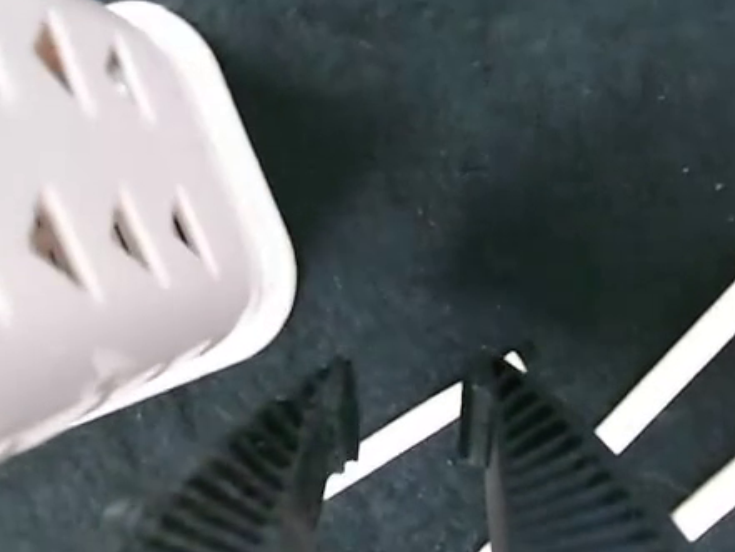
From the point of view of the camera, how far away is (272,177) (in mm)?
152

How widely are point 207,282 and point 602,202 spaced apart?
7.1 cm

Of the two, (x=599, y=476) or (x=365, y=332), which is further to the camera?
(x=365, y=332)

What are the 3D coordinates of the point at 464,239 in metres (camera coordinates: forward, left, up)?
(0.143, -0.018, 0.007)

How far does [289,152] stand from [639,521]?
9.4 centimetres

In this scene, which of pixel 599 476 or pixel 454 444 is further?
pixel 454 444

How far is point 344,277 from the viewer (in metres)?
0.151

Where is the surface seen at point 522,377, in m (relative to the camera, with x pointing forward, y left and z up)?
(0.118, -0.024, -0.016)

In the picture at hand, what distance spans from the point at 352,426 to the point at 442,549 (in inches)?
1.63

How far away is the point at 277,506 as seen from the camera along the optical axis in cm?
9.6

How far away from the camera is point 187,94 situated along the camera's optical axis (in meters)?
0.145

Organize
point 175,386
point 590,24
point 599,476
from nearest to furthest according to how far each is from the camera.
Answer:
point 599,476 → point 590,24 → point 175,386

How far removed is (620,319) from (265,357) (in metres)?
0.071

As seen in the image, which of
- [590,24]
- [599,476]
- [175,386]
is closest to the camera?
[599,476]

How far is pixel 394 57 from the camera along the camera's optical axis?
0.142 m

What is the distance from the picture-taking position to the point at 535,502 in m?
0.095

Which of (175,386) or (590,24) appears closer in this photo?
(590,24)

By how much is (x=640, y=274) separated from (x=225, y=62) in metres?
0.090

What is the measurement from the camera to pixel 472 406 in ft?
0.384

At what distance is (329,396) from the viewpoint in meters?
0.120

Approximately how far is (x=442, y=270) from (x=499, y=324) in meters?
0.015

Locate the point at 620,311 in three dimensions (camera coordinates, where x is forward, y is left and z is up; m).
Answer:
(0.137, -0.046, -0.006)

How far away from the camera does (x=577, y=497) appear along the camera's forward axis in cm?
9.5
